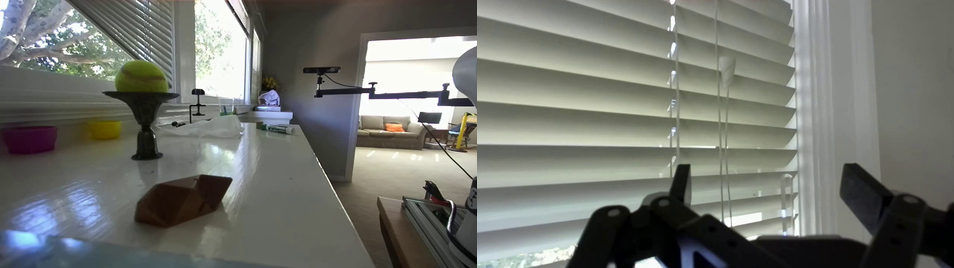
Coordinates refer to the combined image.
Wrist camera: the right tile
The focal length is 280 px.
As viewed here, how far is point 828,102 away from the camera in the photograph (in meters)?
0.269

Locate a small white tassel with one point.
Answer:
(727,70)

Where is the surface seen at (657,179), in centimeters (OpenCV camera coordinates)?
(-4.3, 3.4, 21.0)

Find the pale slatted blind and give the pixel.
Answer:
[583,127]

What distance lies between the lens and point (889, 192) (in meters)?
0.127

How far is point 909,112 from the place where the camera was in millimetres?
383

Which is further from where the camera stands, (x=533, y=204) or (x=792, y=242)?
(x=533, y=204)

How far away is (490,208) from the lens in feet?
0.499

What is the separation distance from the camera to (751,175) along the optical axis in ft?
0.873

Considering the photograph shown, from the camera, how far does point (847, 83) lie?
0.286m

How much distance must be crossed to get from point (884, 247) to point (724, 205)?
173mm

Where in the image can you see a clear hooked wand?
(783,200)

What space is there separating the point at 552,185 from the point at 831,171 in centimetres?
22.6

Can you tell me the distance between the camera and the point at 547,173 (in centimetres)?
16.9

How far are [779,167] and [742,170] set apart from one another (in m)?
0.041

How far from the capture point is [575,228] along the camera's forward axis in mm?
175

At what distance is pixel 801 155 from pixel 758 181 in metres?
0.047

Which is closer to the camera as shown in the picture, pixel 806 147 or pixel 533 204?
pixel 533 204

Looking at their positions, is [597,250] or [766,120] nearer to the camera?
[597,250]

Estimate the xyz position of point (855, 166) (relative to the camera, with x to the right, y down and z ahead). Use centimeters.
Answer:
(7.4, 1.7, 14.9)
